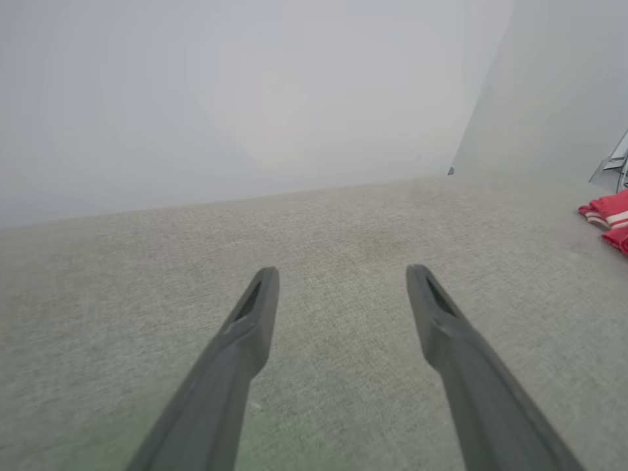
What's the depth of pixel (93, 294) in this frame (inches)? Roughly is fine.
7
What's the depth of pixel (549, 196) in this frame (inches)? Roughly is fine.
13
What's the depth of pixel (433, 396) in this frame (inches)? Roughly is fine.
5
What's the depth of pixel (292, 311) in this frame (inches)? Roughly is fine.
7
What's the depth of pixel (229, 270) in this frame (inches)? Roughly is fine.
7
What's the depth of pixel (176, 341) in this frame (inches)? Roughly is fine.
6
What's the depth of pixel (445, 440) in this frame (inches)? Roughly is fine.
5
Pixel (292, 311) and pixel (93, 294): distance (inches)? Roughly is fine.
4
